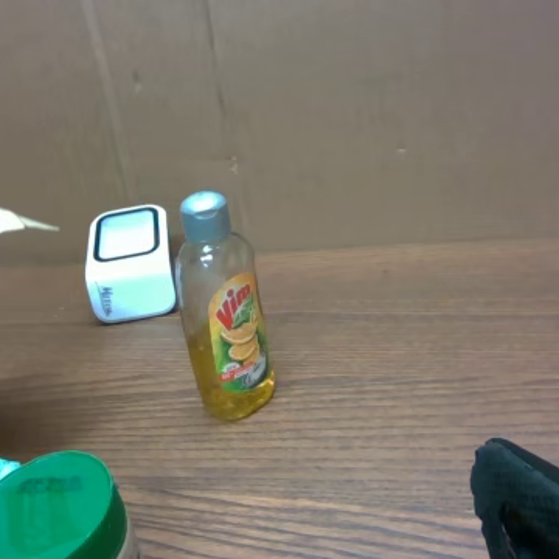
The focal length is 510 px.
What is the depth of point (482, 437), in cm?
31.9
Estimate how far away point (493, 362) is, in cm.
38.2
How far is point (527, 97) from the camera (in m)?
0.498
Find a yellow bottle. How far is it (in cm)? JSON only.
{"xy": [215, 263], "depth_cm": 33.0}
